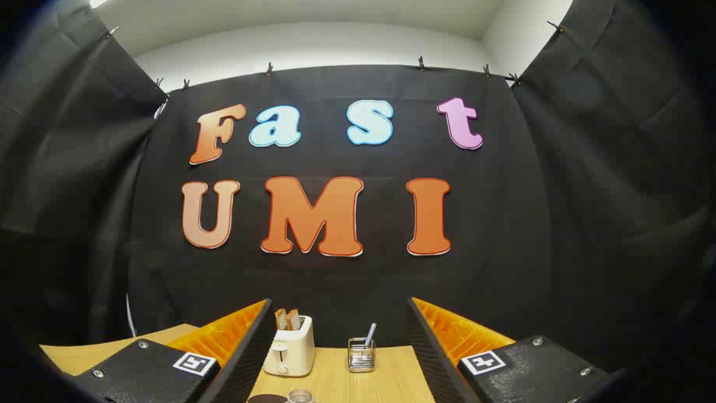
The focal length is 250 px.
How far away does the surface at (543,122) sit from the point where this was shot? 35.6 inches
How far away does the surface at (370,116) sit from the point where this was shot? 39.8 inches
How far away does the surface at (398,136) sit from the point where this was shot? 38.2 inches
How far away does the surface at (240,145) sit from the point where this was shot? 39.2 inches
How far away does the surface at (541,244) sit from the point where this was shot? 31.2 inches
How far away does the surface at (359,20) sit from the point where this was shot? 69.1 inches
